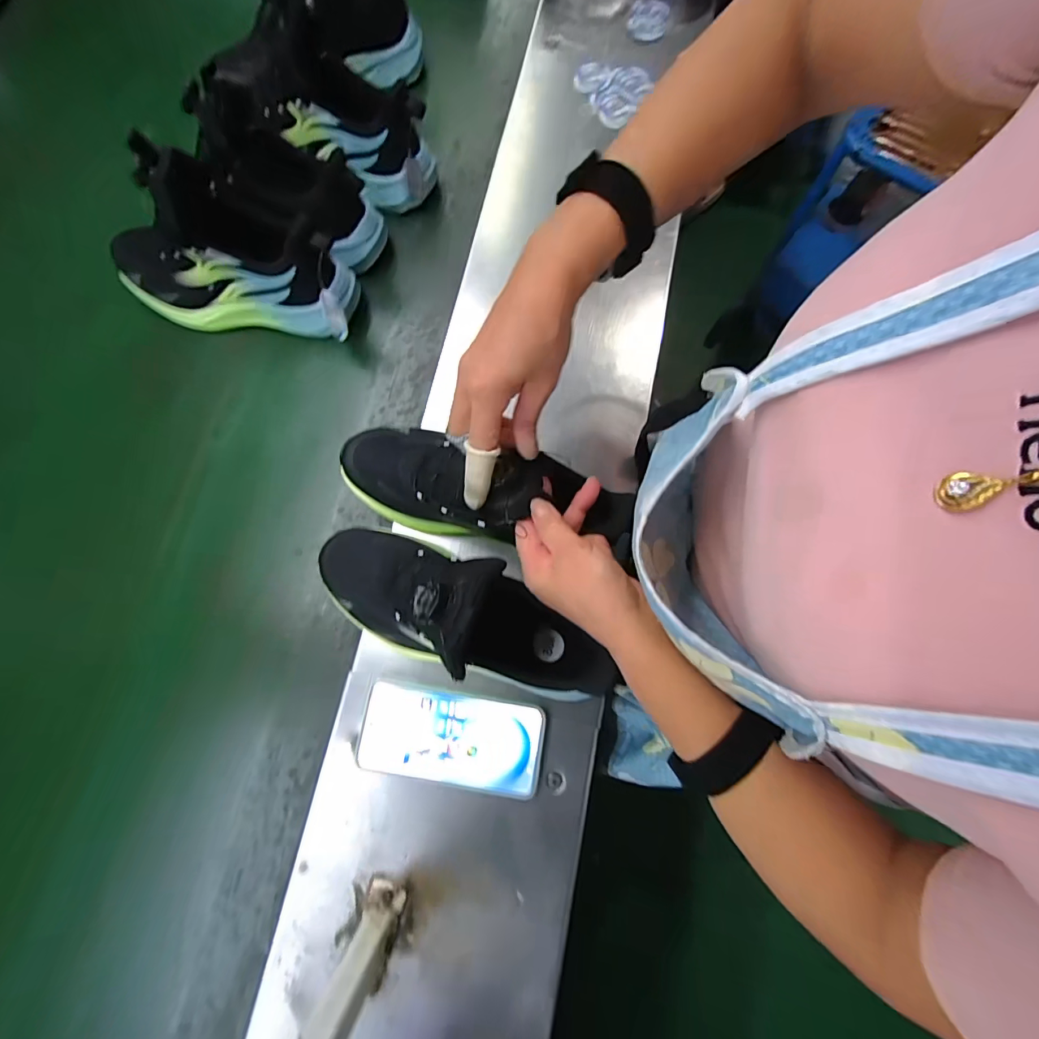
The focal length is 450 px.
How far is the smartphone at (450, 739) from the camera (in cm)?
40.5
